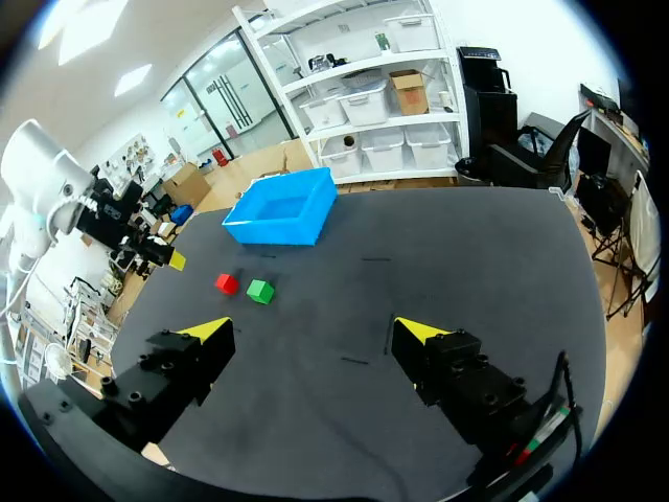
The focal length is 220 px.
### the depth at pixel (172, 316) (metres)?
0.434

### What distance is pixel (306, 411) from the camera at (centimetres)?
21.9

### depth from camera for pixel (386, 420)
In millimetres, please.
181

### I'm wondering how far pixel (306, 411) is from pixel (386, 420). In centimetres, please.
9.9

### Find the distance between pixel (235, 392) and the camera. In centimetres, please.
26.4

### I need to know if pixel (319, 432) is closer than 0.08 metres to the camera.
No

